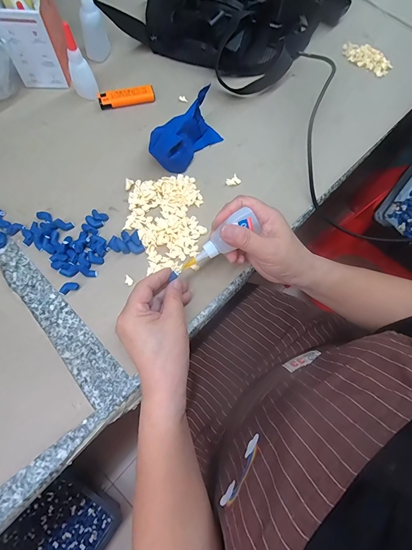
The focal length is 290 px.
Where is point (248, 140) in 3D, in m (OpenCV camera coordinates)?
(0.062, -0.195, 0.425)

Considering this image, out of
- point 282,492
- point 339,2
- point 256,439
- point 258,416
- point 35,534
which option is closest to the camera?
point 282,492

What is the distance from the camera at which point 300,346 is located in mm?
424

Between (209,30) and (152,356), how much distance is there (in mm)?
484

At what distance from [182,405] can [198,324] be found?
91 mm

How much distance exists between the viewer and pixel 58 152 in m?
0.400

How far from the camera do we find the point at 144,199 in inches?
14.85

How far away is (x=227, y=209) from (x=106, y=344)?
19.6 centimetres

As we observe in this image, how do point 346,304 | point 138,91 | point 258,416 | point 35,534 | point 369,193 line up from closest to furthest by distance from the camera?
point 258,416, point 346,304, point 138,91, point 35,534, point 369,193

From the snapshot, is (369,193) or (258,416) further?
(369,193)

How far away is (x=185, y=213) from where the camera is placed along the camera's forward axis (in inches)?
14.87

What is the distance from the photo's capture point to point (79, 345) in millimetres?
321

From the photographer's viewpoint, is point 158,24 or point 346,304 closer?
point 346,304

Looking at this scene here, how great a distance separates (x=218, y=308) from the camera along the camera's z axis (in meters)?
0.345

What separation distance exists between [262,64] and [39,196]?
38.6 cm

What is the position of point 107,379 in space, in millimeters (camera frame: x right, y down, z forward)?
(-105, 111, 311)

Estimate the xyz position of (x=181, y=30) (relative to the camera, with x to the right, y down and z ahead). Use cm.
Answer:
(-3.8, -37.7, 45.2)

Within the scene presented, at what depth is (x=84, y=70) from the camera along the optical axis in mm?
403

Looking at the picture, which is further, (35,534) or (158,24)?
(35,534)

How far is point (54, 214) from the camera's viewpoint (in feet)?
1.212

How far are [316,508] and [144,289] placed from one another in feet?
0.697

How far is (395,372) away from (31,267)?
38.1 cm

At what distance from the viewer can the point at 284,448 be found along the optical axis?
22.8cm
